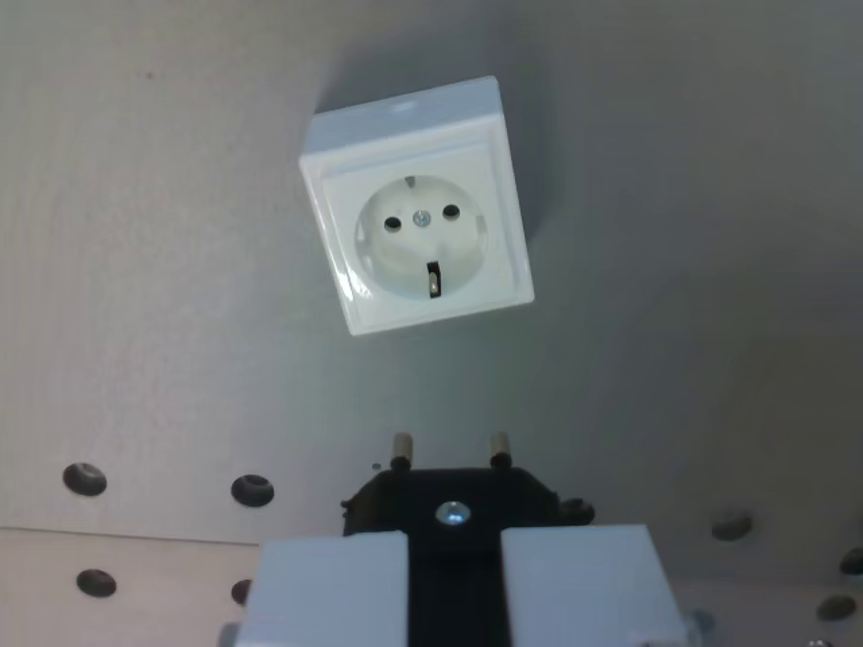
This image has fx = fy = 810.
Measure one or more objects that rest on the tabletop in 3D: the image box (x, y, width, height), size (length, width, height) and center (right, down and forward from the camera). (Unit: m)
white power socket: [301, 77, 233, 257]; [0.061, 0.059, 0.050]; [-0.003, -0.039, 0.261] m

